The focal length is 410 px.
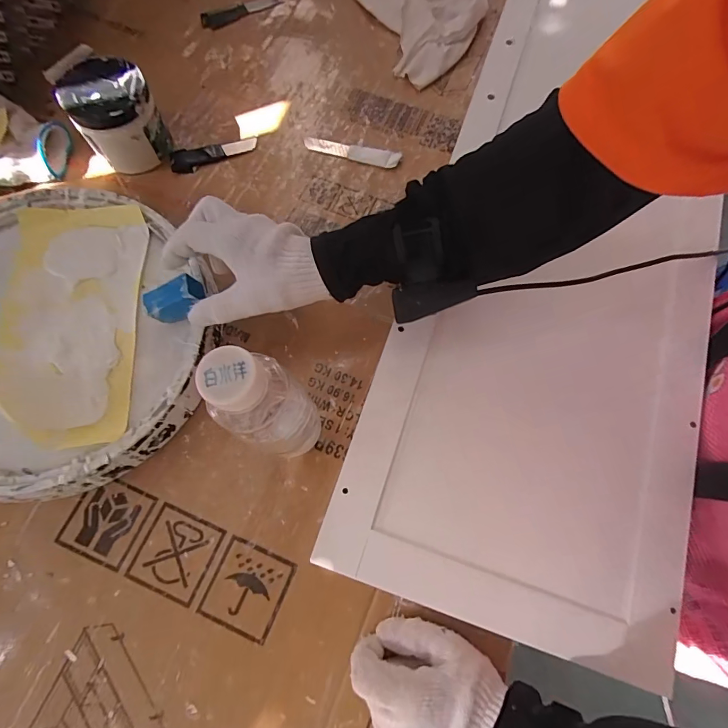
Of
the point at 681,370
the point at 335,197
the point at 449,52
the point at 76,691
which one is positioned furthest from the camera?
the point at 449,52

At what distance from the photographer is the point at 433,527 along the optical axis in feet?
1.168

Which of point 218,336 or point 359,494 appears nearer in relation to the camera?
point 359,494

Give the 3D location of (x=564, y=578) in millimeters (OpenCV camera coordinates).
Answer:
(166, 178, 343)

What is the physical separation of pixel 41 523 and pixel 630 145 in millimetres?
516

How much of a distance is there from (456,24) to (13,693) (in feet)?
2.634

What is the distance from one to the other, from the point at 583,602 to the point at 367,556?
18.0cm

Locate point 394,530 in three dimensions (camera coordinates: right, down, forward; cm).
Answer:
(2.6, 14.1, 35.0)

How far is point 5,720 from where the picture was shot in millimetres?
311

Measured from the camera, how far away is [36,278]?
400mm

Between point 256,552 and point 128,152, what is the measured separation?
1.433 feet

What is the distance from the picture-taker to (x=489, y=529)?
1.181ft

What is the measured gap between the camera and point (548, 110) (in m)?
0.291

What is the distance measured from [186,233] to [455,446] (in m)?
0.300

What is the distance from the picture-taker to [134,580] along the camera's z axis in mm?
342

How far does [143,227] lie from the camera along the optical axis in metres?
0.421

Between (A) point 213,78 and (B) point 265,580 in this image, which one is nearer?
(B) point 265,580

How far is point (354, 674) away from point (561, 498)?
0.730 feet

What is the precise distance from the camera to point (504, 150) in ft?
0.998

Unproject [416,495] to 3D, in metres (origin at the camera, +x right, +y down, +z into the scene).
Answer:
(0.047, 0.116, 0.365)

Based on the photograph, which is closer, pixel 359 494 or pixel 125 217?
pixel 359 494

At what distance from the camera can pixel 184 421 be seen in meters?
0.381

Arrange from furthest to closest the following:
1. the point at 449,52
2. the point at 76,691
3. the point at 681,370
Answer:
1. the point at 449,52
2. the point at 681,370
3. the point at 76,691
